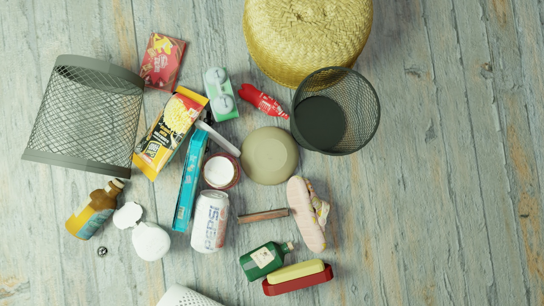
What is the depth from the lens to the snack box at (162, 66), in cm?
97.3
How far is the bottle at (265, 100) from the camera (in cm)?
97.6
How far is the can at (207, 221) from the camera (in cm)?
92.3
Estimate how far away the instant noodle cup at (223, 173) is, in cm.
92.8
